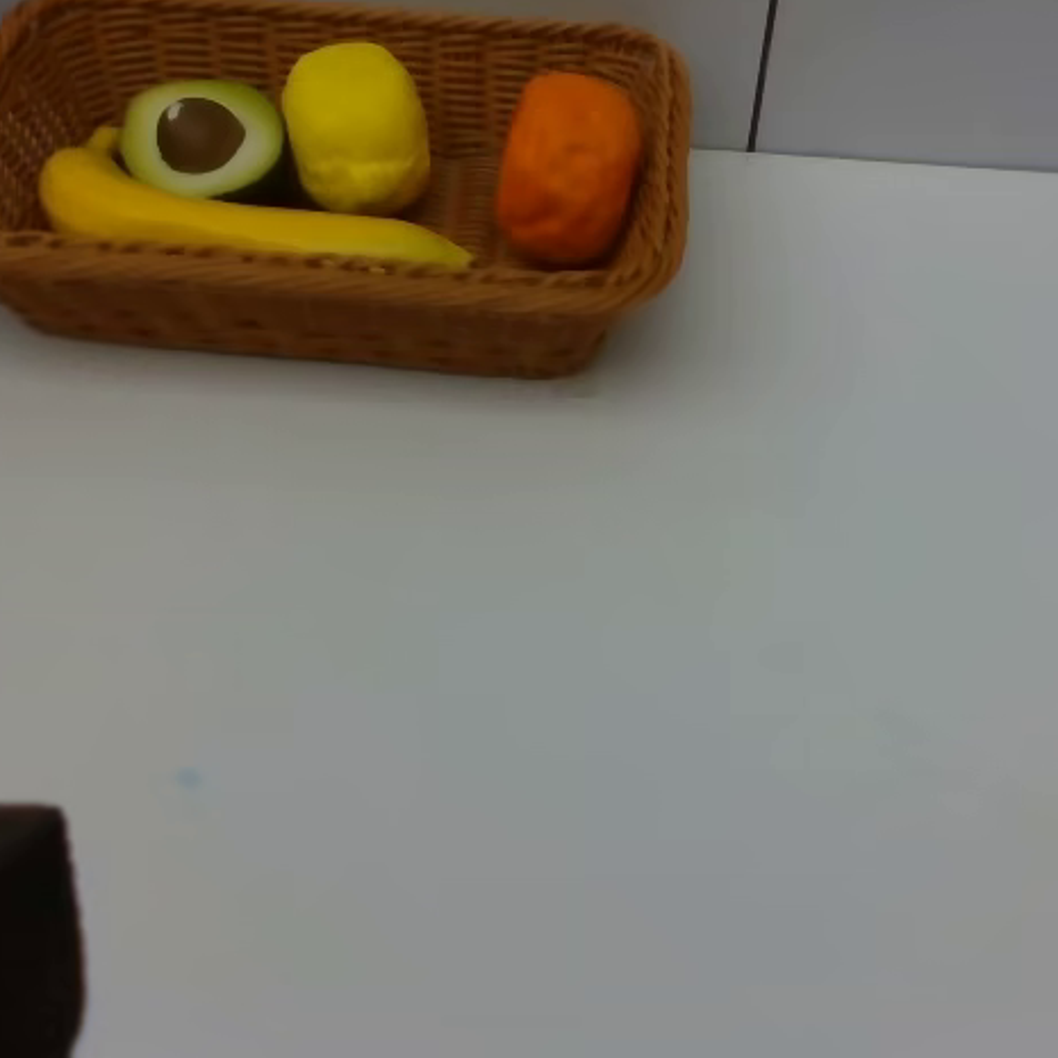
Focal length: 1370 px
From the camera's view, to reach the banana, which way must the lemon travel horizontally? Left.
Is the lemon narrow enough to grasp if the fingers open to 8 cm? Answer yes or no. Yes.
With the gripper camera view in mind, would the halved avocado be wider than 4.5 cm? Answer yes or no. Yes.
